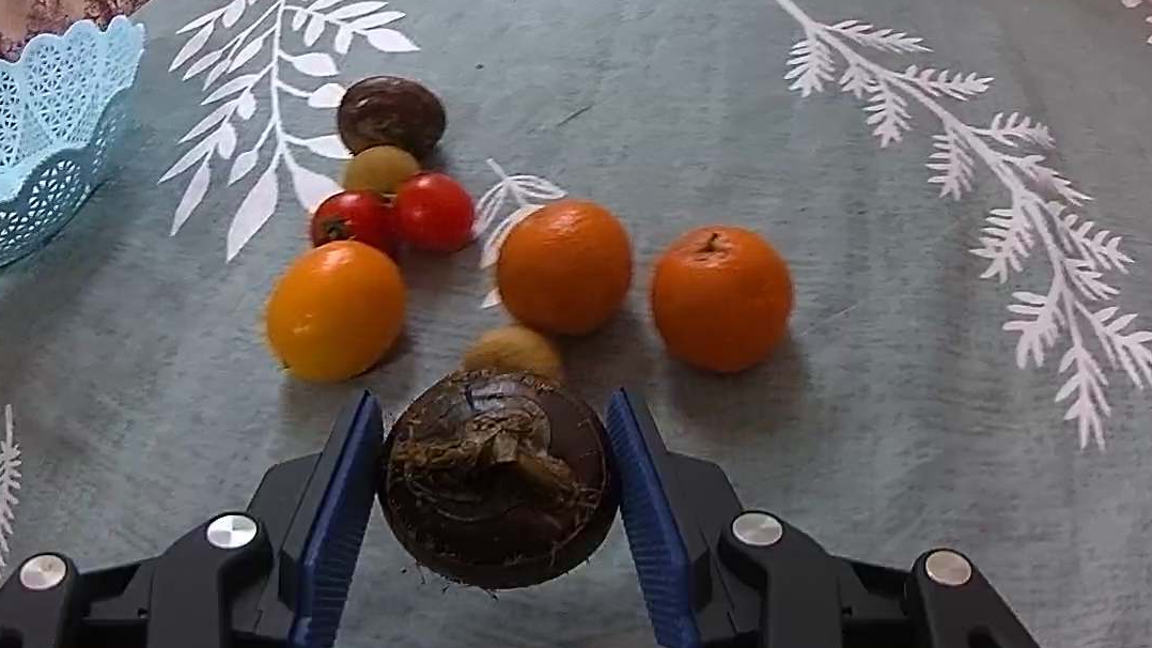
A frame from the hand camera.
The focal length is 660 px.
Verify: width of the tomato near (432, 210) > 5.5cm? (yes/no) no
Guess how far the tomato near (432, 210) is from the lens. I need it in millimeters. approximately 212mm
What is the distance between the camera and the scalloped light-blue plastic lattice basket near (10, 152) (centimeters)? approximately 34.4cm
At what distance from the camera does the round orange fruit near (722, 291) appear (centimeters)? approximately 15.6cm
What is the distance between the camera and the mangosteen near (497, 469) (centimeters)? approximately 9.9cm
